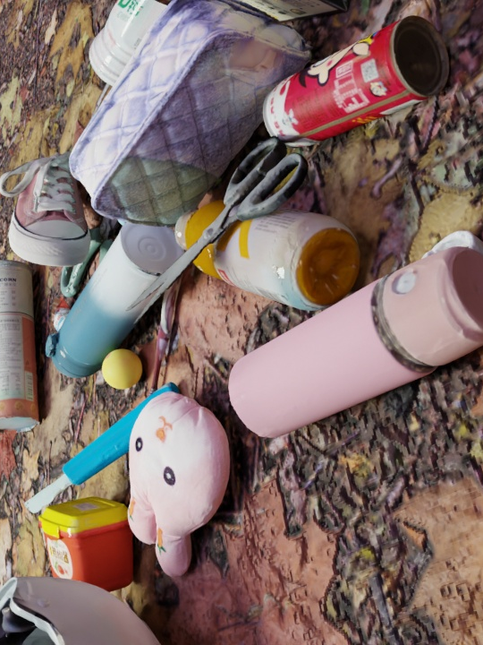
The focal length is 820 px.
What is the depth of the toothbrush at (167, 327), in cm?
78.0
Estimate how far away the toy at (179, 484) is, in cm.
70.9
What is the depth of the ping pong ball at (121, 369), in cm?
82.0
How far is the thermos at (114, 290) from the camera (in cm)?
81.1
